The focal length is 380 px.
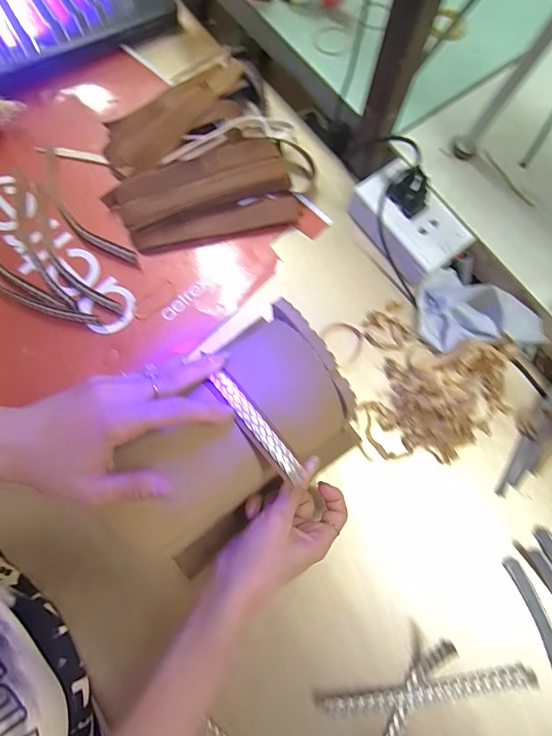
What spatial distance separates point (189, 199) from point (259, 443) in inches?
11.23

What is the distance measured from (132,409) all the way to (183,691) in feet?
0.657

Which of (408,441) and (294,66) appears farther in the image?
(294,66)

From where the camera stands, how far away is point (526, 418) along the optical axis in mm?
390

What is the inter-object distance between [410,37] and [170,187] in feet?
0.827

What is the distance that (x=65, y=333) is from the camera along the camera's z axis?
402 mm

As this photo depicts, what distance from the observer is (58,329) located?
0.404m

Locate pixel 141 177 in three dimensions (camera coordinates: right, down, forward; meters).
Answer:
(-0.141, -0.200, 0.412)

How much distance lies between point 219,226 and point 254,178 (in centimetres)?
6.3

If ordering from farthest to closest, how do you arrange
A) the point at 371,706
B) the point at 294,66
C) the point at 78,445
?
1. the point at 294,66
2. the point at 371,706
3. the point at 78,445

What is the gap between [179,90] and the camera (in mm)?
429

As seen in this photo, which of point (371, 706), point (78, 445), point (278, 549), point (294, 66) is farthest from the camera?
point (294, 66)

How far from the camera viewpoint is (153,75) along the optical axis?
499mm

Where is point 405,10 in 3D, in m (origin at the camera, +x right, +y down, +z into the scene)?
(0.100, -0.274, 0.301)

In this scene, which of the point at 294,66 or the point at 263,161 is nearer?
the point at 263,161

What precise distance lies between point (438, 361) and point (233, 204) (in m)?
0.281

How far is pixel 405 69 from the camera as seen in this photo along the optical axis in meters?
0.339

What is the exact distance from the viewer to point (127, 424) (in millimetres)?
240

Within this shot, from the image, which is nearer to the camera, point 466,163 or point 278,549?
point 278,549

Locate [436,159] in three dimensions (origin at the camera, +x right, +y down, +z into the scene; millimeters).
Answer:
(180, -233, 433)

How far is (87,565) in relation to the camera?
0.349 m

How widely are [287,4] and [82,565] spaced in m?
0.668

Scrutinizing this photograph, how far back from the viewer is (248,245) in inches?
16.96
